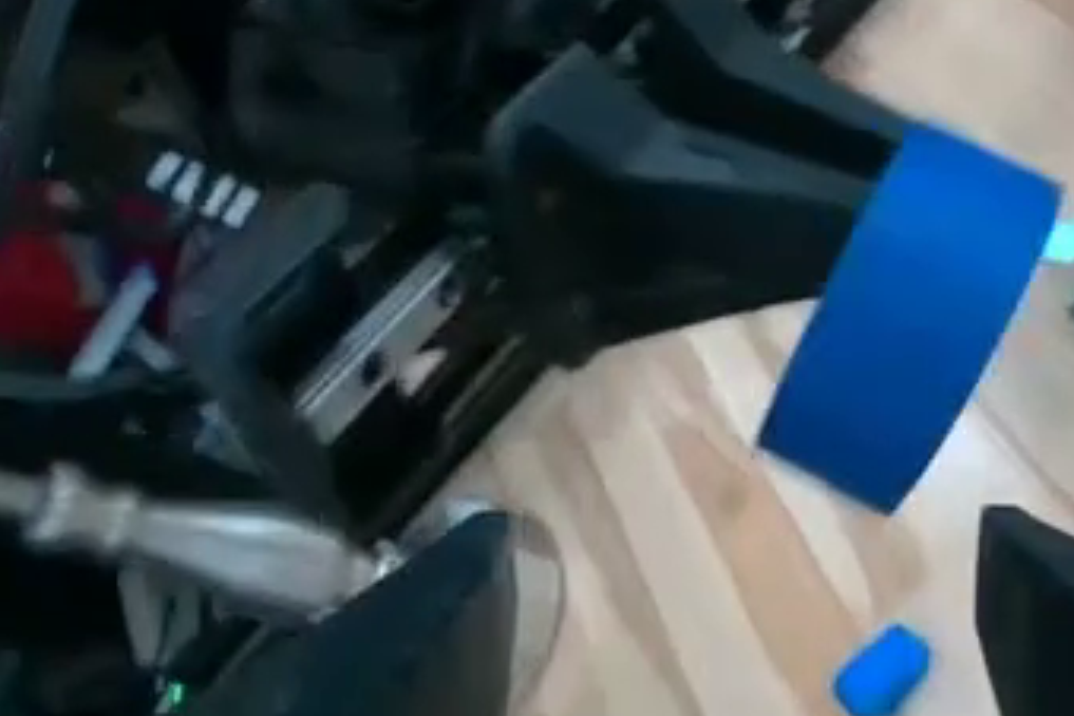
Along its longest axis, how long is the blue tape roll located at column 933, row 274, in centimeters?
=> 6 centimetres.
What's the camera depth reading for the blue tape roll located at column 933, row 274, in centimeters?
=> 14 centimetres.
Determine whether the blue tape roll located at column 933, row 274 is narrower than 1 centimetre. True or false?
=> False.
